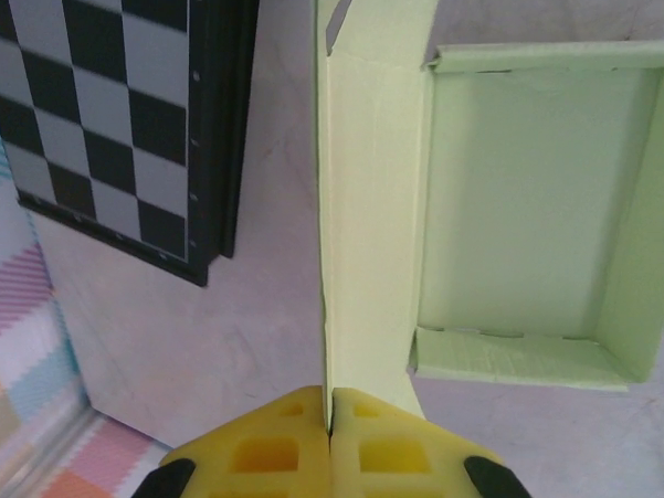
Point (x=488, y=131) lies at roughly 21.8 cm from the camera.
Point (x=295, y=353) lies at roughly 40.4 cm from the camera.
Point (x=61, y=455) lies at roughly 63.3 cm from the camera.
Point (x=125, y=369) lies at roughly 54.4 cm from the camera.
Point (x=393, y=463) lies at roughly 7.2 cm from the camera.
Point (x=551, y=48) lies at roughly 17.2 cm from the camera.
